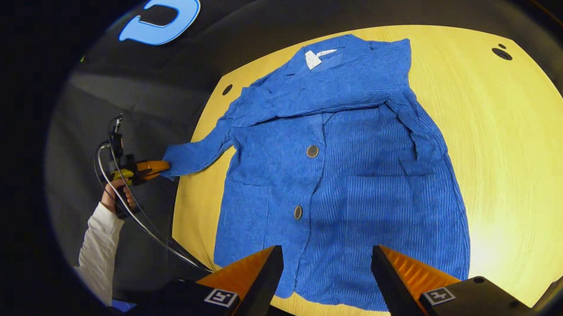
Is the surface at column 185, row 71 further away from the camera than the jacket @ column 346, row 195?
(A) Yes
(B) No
(A) Yes
